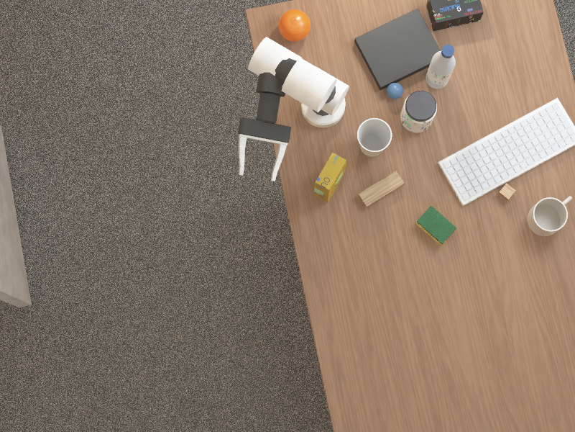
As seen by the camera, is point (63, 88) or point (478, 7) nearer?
point (478, 7)

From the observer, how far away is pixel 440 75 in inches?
117.15

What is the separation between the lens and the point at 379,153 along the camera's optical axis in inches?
118.02

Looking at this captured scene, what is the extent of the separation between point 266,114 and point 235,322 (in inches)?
54.76

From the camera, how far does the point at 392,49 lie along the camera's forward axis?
307.9 centimetres

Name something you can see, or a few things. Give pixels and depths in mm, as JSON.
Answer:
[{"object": "block", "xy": [381, 189], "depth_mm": 3021}, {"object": "mug", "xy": [548, 216], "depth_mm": 3024}]

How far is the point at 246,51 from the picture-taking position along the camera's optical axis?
4.097 meters

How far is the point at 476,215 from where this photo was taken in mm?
3030

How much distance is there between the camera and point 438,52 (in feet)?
9.690

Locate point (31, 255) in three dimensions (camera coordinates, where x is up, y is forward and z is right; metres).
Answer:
(-0.132, 3.980, -0.861)

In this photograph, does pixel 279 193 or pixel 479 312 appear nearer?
pixel 479 312

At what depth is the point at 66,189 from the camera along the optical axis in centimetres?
401.9

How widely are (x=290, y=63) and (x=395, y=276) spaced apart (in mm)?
664

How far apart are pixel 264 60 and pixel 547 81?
33.25 inches

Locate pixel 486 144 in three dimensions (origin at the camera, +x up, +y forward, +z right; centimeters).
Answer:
(18.4, 304.4, 51.4)

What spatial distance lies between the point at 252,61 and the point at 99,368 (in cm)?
159.6

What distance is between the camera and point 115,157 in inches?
158.91
